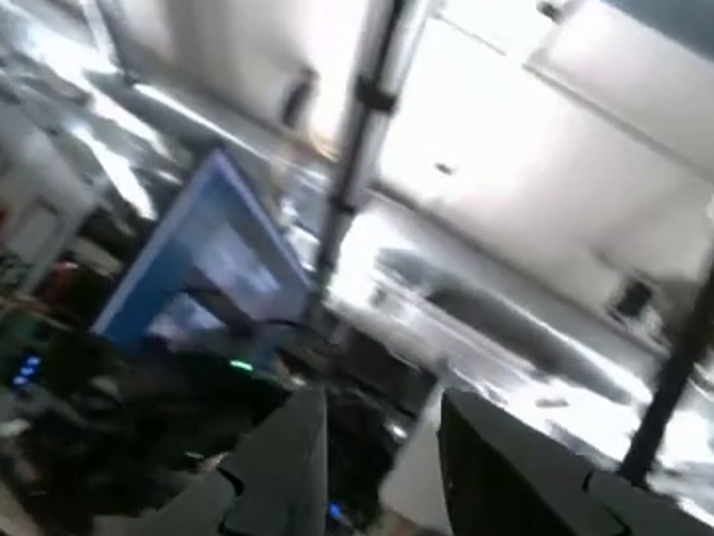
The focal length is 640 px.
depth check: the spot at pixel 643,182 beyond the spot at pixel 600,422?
Nope.
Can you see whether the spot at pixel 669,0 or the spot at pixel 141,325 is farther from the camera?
spot at pixel 669,0
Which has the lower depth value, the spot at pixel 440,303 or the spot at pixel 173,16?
spot at pixel 173,16
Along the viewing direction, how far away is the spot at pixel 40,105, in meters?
4.49
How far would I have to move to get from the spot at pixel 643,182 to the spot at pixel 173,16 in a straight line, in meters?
2.29
